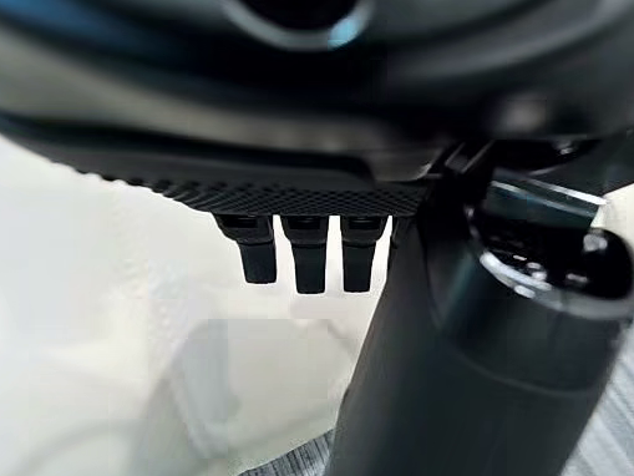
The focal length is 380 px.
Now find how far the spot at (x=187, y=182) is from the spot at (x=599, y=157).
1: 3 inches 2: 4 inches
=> 1
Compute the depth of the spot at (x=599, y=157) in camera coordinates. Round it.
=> 2 inches.
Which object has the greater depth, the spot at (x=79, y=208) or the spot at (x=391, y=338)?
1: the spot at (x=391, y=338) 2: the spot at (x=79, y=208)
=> 2
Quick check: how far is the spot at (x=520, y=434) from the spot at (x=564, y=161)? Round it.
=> 2 inches.
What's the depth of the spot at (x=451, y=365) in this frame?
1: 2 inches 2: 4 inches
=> 1
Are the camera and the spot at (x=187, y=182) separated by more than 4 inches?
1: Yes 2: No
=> 2
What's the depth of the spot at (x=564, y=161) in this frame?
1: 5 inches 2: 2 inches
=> 2
